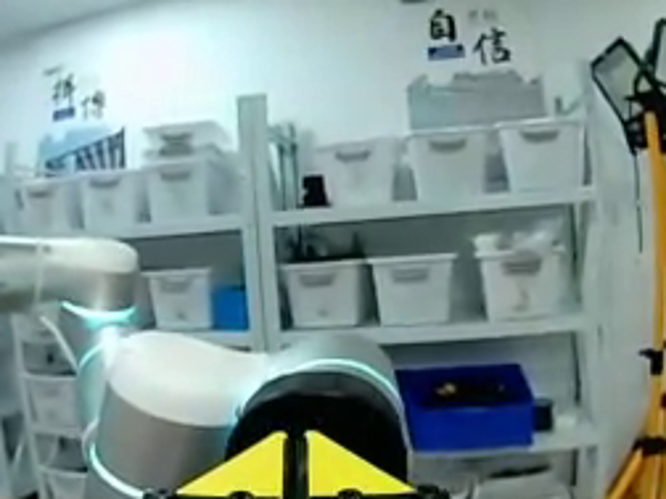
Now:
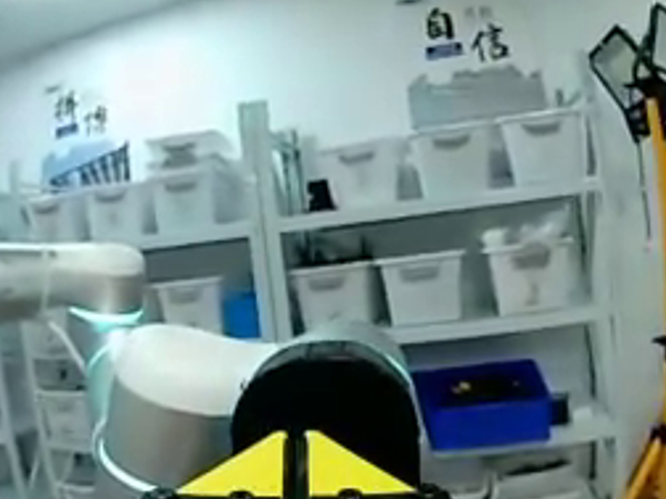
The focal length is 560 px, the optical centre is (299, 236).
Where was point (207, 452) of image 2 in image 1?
[200, 457]
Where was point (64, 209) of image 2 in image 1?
[58, 194]
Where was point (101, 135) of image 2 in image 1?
[98, 120]
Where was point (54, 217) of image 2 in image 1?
[48, 202]
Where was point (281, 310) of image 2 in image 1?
[270, 304]
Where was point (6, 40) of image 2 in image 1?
[8, 20]
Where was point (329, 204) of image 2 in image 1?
[323, 201]
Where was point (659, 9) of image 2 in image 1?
[664, 24]
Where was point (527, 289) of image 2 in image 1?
[516, 295]
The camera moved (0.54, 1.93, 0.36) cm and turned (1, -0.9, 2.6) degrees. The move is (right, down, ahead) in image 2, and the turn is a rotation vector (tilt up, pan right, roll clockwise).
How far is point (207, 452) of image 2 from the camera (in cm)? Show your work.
Same point in image 1: (200, 457)
Lens distortion: too large to triangulate
Depth ≈ 34.4 cm
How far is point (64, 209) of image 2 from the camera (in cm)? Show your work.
Same point in image 1: (58, 194)
Lens distortion: too large to triangulate
Depth ≈ 222.9 cm
